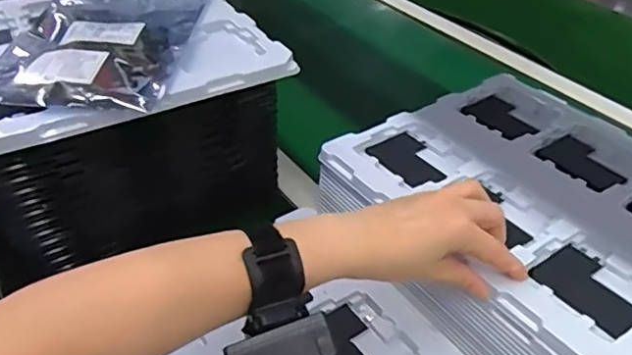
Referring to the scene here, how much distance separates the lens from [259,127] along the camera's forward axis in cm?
56.2

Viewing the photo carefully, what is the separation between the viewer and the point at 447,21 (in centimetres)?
77.0

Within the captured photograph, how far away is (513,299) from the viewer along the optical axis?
0.42m

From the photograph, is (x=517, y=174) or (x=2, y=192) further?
(x=517, y=174)

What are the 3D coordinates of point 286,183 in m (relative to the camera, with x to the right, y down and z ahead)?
(-0.033, 0.007, 0.616)

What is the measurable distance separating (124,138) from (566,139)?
43.3 centimetres

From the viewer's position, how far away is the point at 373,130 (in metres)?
0.58

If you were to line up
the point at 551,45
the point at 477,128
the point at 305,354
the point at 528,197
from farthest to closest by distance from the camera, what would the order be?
the point at 551,45
the point at 477,128
the point at 528,197
the point at 305,354

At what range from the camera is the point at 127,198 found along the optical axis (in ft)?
1.72

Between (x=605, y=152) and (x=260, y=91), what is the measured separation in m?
0.34

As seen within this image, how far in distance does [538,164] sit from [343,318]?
242 millimetres

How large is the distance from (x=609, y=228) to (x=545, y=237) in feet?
0.21

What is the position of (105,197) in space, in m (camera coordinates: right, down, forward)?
(-0.194, 0.019, 0.513)

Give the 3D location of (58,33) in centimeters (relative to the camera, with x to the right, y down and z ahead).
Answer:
(-23.9, -13.3, 52.4)

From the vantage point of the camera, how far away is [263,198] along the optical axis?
2.022 ft

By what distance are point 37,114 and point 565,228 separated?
443mm

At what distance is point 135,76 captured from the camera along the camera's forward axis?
486mm

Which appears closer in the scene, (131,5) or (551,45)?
(131,5)

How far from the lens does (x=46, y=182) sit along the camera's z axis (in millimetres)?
473

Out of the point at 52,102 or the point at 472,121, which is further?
the point at 472,121

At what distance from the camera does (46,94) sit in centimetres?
45.3

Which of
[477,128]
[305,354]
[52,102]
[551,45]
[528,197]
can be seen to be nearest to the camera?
[305,354]
